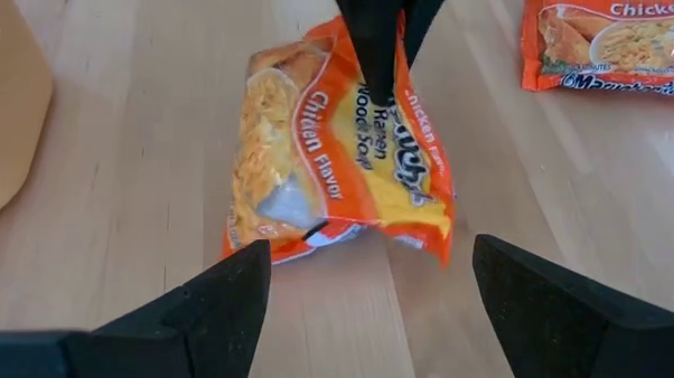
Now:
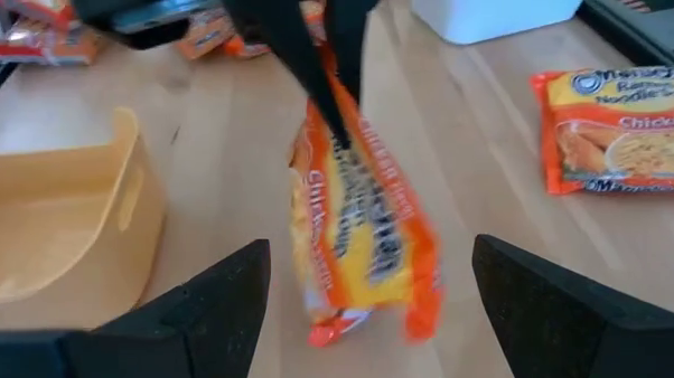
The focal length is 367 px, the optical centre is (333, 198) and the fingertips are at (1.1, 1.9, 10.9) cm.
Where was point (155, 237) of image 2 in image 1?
[37, 116]
